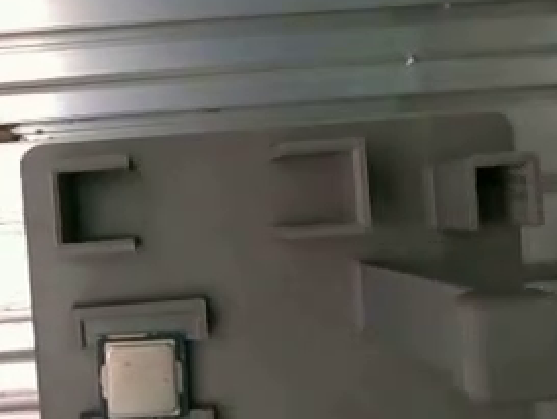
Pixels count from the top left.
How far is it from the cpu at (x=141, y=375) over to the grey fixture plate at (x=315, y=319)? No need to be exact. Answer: 8 cm
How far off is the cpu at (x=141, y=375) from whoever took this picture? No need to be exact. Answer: 34 cm
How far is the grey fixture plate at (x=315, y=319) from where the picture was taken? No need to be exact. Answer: 36 cm
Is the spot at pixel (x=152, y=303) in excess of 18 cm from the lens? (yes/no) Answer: Yes
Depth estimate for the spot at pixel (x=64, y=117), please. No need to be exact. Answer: 35 cm
